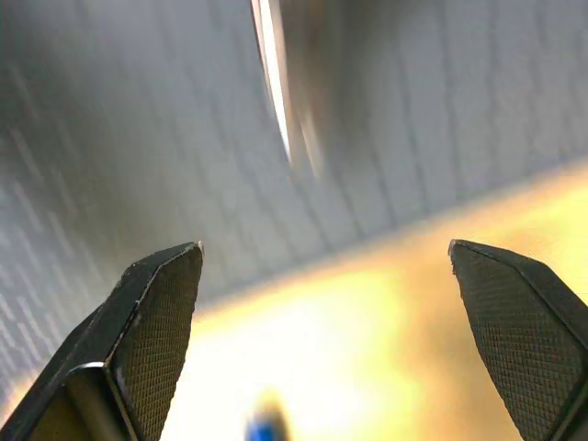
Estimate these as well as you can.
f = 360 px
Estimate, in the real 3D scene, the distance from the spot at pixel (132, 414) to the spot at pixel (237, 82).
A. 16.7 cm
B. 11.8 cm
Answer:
A.
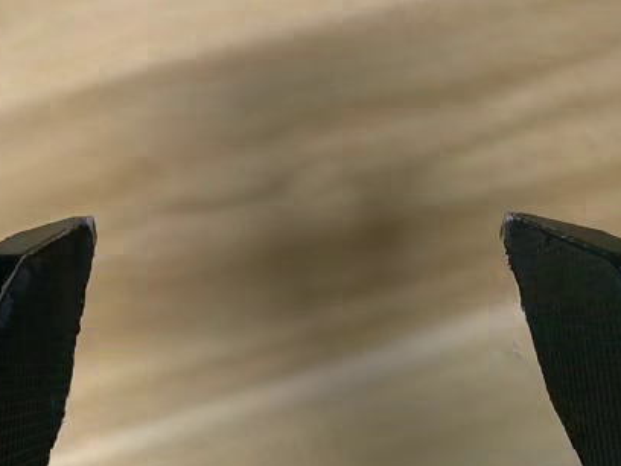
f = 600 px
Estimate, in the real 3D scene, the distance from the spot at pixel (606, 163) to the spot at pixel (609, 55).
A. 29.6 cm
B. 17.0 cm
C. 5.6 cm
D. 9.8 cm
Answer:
C.
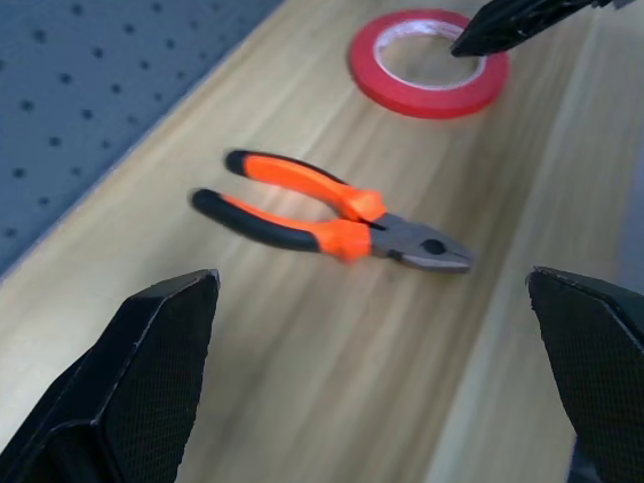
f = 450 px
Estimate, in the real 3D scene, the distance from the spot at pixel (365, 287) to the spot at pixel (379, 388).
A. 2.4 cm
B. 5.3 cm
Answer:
B.
